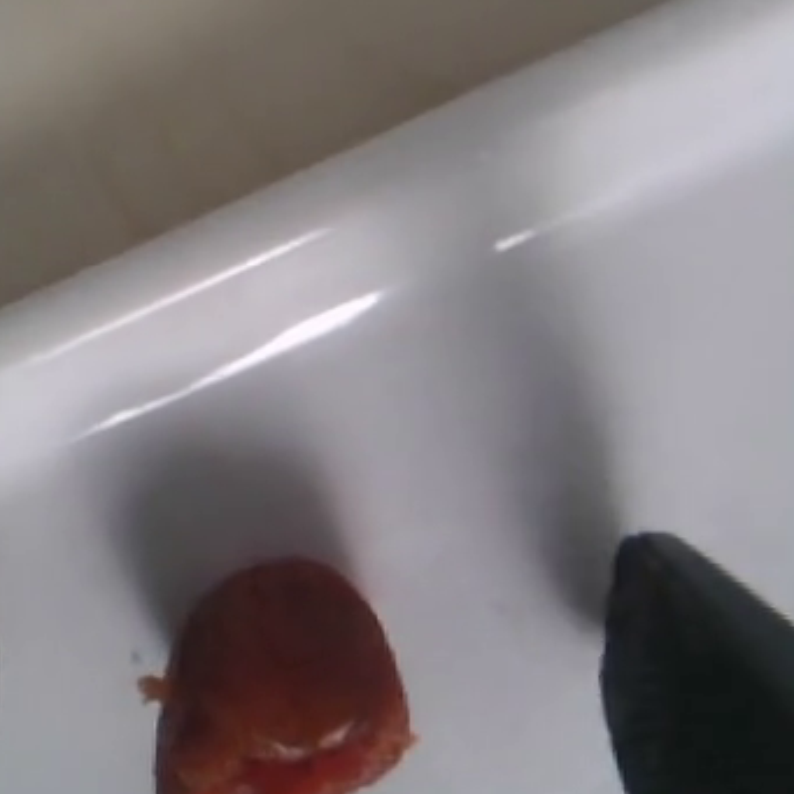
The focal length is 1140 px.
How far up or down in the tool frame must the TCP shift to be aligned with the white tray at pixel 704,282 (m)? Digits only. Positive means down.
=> -0.028
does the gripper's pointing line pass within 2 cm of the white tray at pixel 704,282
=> No
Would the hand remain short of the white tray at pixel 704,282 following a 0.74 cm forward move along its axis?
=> Yes
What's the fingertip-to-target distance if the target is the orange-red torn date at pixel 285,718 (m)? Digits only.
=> 0.013
